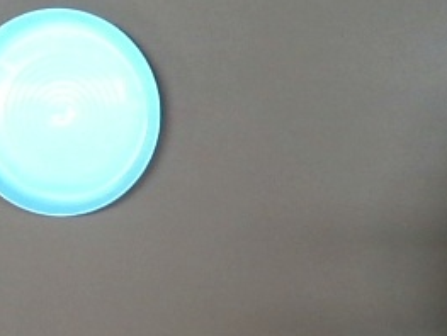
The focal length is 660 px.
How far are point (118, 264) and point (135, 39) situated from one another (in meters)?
0.207

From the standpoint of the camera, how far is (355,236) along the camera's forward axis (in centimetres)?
62.8

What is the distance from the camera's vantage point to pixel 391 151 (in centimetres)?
62.6

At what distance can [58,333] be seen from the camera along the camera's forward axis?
0.619 meters

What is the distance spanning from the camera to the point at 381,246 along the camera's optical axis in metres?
0.629

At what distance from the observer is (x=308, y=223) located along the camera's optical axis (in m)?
0.626

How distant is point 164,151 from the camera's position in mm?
617

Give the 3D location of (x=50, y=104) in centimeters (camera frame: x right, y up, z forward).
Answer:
(-15.9, 5.8, 60.5)

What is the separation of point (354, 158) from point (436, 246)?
114 mm

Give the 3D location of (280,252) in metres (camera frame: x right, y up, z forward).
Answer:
(0.054, -0.080, 0.625)

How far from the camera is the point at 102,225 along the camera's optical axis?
2.026ft

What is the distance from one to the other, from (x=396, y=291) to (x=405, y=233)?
0.056m

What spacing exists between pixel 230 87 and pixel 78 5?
0.507 feet

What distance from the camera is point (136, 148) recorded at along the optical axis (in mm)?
606

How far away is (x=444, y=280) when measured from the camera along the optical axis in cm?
63.3

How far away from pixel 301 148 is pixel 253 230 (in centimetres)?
8.7

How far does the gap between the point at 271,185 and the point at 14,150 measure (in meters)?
0.240

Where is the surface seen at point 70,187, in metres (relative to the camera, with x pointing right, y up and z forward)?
(-0.143, -0.018, 0.609)
